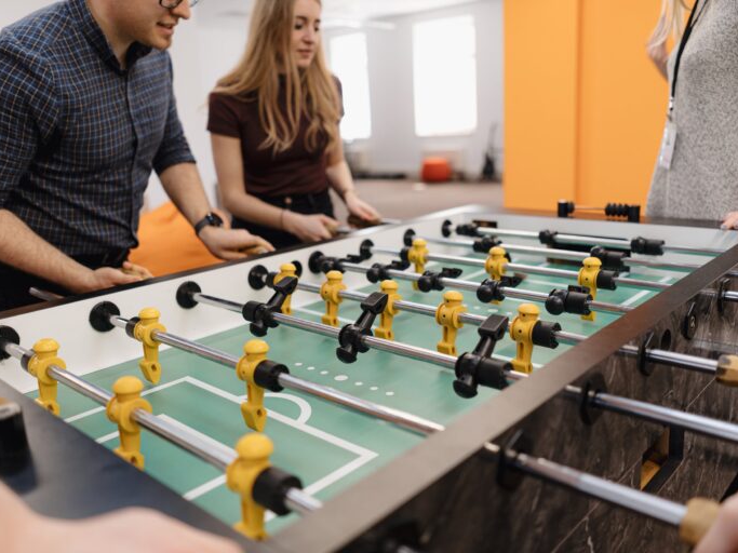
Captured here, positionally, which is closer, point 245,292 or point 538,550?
point 538,550

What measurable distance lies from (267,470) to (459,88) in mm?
11954

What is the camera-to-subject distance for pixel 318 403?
3.63 feet

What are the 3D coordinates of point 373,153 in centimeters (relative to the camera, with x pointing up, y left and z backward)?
(254, -9, -1346)

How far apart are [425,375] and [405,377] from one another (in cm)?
4

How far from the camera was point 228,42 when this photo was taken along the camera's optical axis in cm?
969

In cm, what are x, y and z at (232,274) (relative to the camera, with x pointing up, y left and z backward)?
(0, 32, -155)

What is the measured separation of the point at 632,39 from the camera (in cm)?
428

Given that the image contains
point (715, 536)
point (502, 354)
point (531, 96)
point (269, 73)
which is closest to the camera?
point (715, 536)

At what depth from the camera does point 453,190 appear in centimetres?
1062

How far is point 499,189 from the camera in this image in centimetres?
1026

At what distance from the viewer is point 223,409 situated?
1.08 metres

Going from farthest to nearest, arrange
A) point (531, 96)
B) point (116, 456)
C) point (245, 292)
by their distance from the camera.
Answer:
point (531, 96), point (245, 292), point (116, 456)

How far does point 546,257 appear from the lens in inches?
76.4

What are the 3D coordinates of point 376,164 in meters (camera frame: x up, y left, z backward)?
(2.32, -0.16, -13.46)

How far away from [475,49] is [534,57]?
703 cm

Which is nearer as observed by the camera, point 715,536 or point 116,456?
point 715,536

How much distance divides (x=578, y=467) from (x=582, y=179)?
421 cm

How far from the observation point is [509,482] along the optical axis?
0.66m

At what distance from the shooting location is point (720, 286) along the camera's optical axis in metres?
1.22

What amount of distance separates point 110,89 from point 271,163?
798mm

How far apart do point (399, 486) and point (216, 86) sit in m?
2.16

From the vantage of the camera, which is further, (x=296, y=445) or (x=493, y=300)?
(x=493, y=300)
